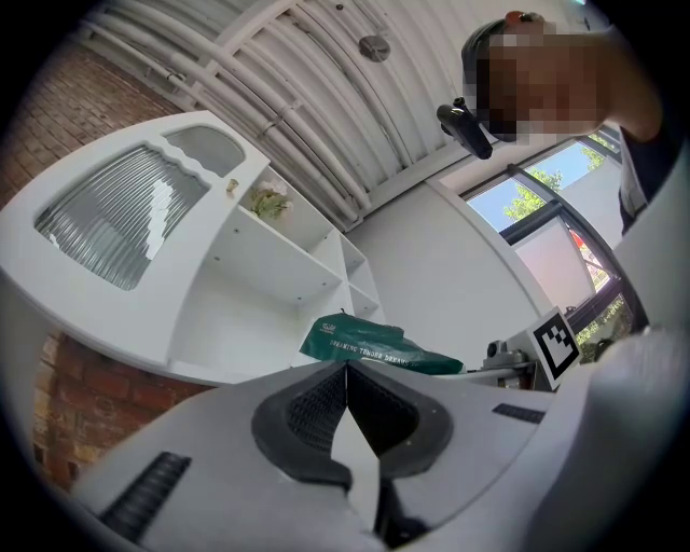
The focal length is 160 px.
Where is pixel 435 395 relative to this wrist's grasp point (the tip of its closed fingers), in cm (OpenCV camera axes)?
(3.1, -0.1, -5.4)

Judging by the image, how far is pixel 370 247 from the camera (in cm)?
148.3

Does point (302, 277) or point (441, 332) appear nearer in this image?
point (302, 277)

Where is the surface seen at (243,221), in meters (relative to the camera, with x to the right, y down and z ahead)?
(-0.238, -0.125, 0.329)

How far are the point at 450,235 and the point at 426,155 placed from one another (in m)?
1.07

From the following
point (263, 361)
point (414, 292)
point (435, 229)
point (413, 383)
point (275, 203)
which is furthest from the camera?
point (435, 229)

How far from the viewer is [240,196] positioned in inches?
11.77

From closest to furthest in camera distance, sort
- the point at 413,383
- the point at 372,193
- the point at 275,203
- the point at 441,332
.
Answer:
1. the point at 413,383
2. the point at 275,203
3. the point at 441,332
4. the point at 372,193

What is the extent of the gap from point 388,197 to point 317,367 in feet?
5.79

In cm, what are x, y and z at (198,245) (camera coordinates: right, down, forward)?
(-21.2, -4.4, 18.5)

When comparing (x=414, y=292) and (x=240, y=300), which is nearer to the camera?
(x=240, y=300)

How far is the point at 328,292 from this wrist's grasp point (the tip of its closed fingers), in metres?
0.49

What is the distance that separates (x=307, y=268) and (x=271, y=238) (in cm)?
15.0

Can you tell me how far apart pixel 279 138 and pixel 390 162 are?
44.68 inches

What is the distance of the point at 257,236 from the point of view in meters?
0.37

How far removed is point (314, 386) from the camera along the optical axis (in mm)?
69

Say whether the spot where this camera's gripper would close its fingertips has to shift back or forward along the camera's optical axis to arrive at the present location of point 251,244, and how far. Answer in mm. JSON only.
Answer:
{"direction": "forward", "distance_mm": 273}

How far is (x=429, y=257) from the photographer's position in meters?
1.09

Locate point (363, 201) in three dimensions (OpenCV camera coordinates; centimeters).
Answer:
(15.2, -64.5, 132.8)

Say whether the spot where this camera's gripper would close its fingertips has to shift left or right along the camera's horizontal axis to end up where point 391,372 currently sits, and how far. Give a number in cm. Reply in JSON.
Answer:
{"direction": "right", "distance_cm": 1.8}

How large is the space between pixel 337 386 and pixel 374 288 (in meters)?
0.79

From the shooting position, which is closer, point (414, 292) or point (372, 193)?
point (414, 292)

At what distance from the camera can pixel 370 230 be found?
1.60 m

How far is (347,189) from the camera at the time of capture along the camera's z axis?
1247 mm

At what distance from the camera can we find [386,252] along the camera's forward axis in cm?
134.1

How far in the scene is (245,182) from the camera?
328mm

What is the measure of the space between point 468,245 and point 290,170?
4.555 ft
